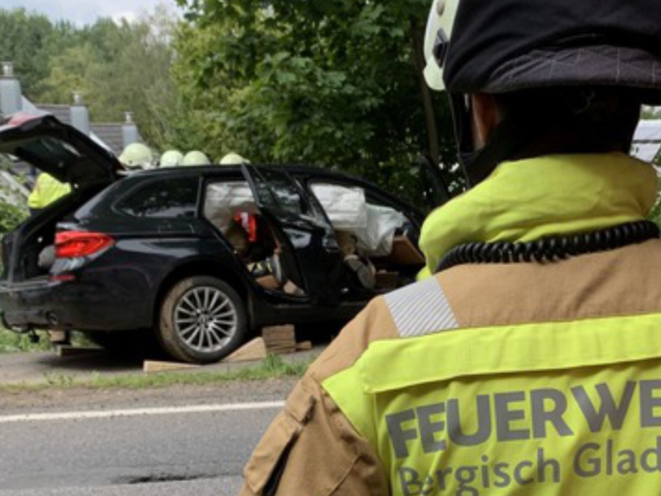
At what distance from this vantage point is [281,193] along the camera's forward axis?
818 centimetres

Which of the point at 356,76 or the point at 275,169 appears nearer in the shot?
the point at 275,169

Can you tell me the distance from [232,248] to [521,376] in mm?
7066

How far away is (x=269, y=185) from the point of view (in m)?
8.10

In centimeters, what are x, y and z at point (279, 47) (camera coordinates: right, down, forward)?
(-53, -208, 962)

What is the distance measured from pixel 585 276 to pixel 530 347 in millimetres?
115

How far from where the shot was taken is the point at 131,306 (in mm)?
7575

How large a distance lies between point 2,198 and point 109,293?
857 centimetres

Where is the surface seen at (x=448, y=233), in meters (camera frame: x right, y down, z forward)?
(0.14, -0.02, 1.12)

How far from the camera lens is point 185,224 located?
7.89 metres

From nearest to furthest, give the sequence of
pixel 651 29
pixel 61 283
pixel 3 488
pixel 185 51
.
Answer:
1. pixel 651 29
2. pixel 3 488
3. pixel 61 283
4. pixel 185 51

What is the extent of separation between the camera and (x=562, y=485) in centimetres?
103

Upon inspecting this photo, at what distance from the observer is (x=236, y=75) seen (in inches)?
389

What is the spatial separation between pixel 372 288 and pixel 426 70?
7088 millimetres

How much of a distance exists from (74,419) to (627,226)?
553 cm

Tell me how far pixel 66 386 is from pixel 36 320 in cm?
81

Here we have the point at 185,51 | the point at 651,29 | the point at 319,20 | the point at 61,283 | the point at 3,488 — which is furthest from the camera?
the point at 185,51

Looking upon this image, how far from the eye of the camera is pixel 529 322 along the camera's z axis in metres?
1.06

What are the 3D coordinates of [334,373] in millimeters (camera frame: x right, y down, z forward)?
(4, 139, 1027)

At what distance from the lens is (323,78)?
30.3 feet

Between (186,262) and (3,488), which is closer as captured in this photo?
(3,488)

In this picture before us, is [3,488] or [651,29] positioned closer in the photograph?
[651,29]

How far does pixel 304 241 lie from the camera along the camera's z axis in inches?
318
